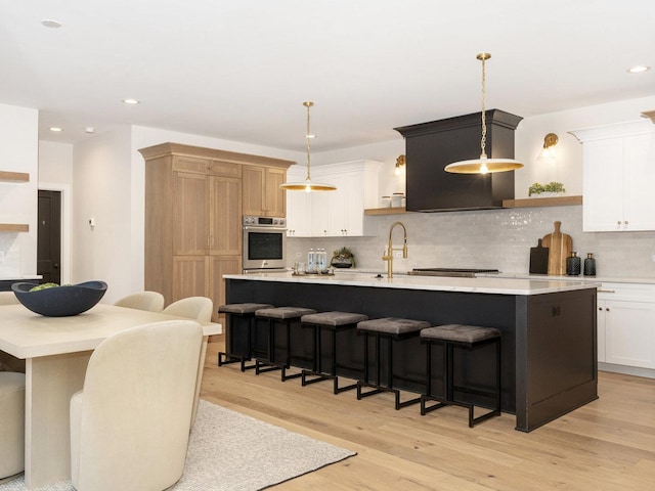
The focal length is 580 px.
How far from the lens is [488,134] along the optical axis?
615cm

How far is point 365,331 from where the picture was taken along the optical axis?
4262mm

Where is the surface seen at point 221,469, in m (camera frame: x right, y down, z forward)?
(-0.53, 1.13, 2.94)

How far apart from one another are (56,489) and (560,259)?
17.0ft

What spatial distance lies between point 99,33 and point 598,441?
4.15 m

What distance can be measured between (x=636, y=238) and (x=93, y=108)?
18.6 feet

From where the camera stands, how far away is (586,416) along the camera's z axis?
3918 mm

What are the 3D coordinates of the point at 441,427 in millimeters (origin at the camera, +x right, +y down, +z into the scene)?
(719, 1145, 3676)

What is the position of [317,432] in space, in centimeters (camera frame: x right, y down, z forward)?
(-6, 115, 358)

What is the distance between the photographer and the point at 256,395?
4473 mm

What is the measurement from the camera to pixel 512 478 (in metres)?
2.85

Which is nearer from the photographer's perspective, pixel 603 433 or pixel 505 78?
pixel 603 433

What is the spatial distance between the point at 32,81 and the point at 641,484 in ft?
17.7

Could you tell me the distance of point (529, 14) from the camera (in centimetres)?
373

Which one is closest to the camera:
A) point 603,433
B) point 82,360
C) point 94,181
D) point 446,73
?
point 82,360

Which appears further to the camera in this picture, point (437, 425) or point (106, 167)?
point (106, 167)

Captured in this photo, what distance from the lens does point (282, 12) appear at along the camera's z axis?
371cm

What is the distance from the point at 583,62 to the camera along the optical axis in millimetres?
4660

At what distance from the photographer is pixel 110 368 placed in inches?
91.0

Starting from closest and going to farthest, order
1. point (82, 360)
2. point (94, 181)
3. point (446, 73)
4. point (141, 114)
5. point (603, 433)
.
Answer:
1. point (82, 360)
2. point (603, 433)
3. point (446, 73)
4. point (141, 114)
5. point (94, 181)

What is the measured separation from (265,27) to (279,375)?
290cm

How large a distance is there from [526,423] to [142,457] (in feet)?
7.55
